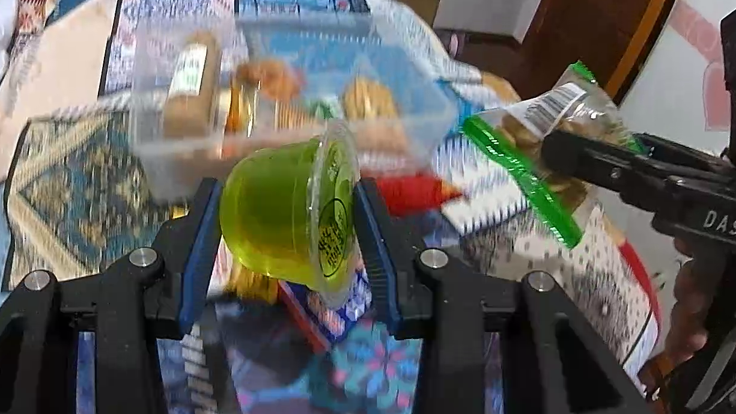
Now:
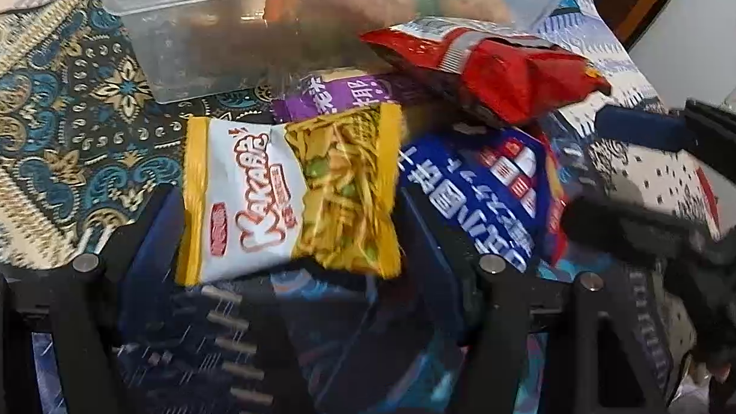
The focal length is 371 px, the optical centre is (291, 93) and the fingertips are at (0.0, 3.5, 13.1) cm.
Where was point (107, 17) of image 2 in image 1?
[122, 138]
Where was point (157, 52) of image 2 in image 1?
[155, 170]
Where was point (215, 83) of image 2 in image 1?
[191, 189]
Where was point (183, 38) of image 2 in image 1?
[171, 166]
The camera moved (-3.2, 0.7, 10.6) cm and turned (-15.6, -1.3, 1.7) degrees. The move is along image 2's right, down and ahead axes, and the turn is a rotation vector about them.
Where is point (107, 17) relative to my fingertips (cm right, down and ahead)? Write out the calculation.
Same point in image 1: (122, 138)
Lens distortion: large, but it has little effect on this depth
Without the rotation = (122, 138) rotated by (15.6, 1.3, -1.7) degrees = (132, 41)
Shift in x = 132 − 107 = 25 px
Pixels from centre = 132 − 291 = -159 px
Depth = (focal length × move right − pixels from centre × move ahead) ÷ shift = (371 × (-3.2) − (-159) × 10.6) ÷ 25 = (-1187.2 − (-1685.4)) ÷ 25 = 498.2 ÷ 25 = 19.9 cm
Right of the camera ≈ -11.0 cm
Down from the camera ≈ -4.6 cm
Offset = (right, down, depth) − fingertips = (-11.0, -4.6, 19.9) − (0.0, 3.5, 13.1) = (-11.0, -8.1, 6.8) cm
Between the fingers? no
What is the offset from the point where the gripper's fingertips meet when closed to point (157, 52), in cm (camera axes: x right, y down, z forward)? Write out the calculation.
Same point in image 1: (155, 170)
Lens distortion: too large to triangulate
Depth by eye ≈ 14.5 cm
Right of the camera ≈ -5.5 cm
Down from the camera ≈ -1.7 cm
Offset = (right, down, depth) − fingertips = (-5.5, -1.7, 14.5) − (0.0, 3.5, 13.1) = (-5.5, -5.2, 1.4) cm
Between the fingers? no
